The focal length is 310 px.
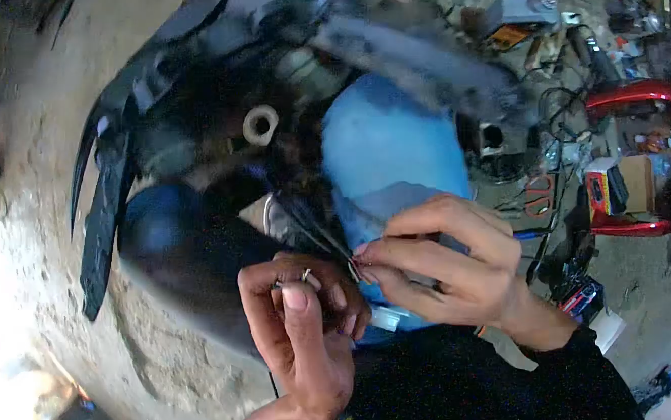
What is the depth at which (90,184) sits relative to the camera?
0.206 meters

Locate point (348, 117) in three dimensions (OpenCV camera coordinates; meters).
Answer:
(0.010, -0.067, 0.218)

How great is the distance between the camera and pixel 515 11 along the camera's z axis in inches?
15.34

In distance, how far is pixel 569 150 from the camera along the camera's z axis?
0.598 meters

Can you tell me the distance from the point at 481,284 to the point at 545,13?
0.510 metres

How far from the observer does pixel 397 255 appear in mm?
174

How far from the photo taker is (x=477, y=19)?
0.541 meters

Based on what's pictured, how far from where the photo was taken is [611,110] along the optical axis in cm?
56.8

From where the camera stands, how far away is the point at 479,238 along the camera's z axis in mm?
173

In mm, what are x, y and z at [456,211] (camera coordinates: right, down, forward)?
(70, 2, 172)

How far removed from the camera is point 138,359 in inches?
33.16

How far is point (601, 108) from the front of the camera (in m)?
0.563

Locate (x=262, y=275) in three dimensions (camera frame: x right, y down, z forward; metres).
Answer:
(-0.044, 0.039, 0.179)
